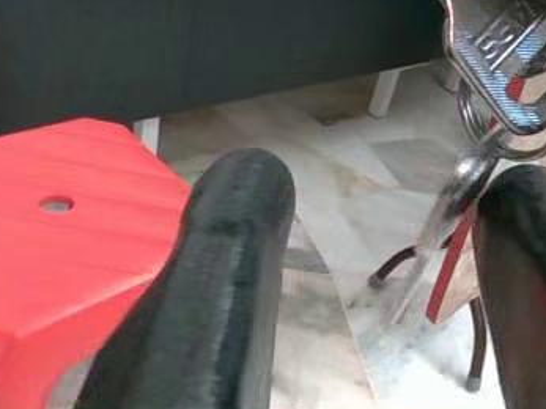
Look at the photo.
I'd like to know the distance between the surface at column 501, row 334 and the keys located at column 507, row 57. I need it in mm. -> ~42 mm.
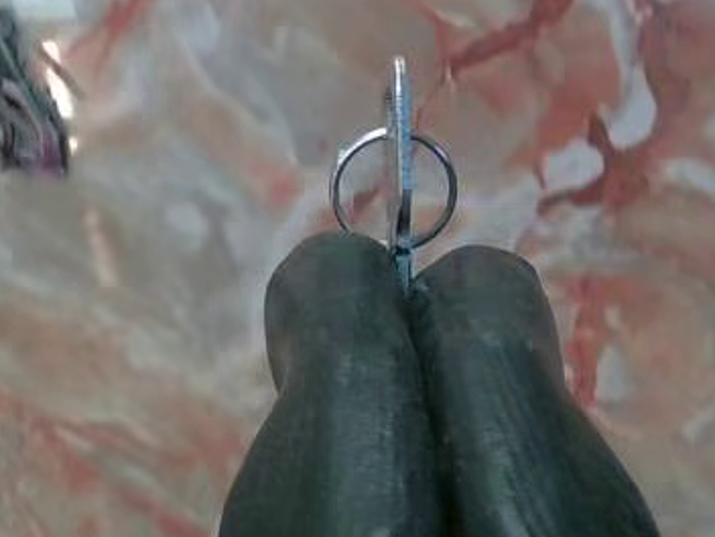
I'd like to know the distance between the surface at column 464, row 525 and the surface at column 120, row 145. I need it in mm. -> ~388 mm.
